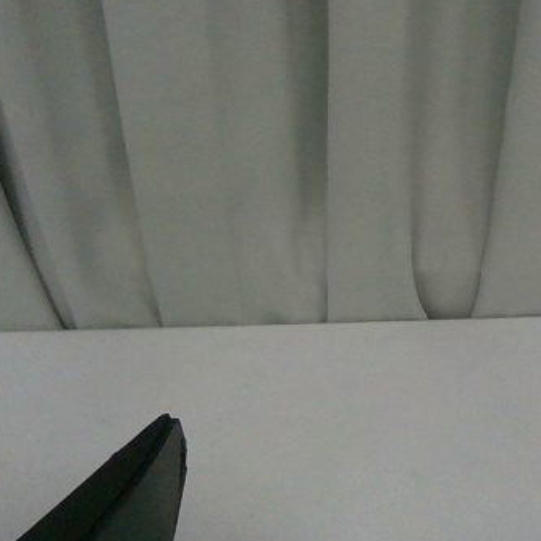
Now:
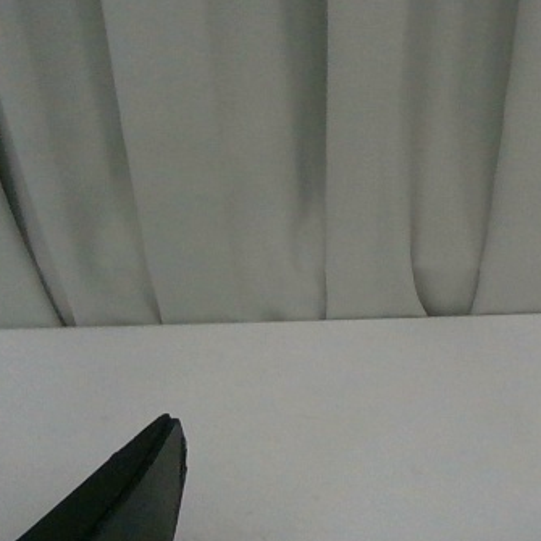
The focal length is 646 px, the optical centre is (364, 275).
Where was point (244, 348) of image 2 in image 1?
[245, 350]
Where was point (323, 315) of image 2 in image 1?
[324, 318]
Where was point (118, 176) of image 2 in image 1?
[119, 179]
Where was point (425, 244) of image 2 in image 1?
[426, 247]
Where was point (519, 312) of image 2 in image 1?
[519, 315]
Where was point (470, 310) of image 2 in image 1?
[471, 313]
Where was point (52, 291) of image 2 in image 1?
[52, 293]
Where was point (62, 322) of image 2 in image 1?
[62, 325]
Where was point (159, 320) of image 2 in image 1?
[159, 323]
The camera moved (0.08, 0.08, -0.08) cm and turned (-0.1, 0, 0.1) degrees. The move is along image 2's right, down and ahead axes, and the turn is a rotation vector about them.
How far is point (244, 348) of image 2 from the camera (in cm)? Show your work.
Same point in image 1: (245, 350)
Lens distortion: small
With the camera's turn undone = (245, 350) rotated by (0.1, 0, -0.1) degrees = (245, 349)
Disparity in x = 245 - 244 = 1 px, too small to triangulate
Depth ≈ 54.7 cm
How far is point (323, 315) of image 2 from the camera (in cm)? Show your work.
Same point in image 1: (324, 318)
Lens distortion: small
With the camera's turn undone = (324, 318) rotated by (0.1, 0, -0.1) degrees = (324, 317)
Disparity in y = 317 - 315 = 2 px, too small to triangulate
Depth ≈ 57.2 cm
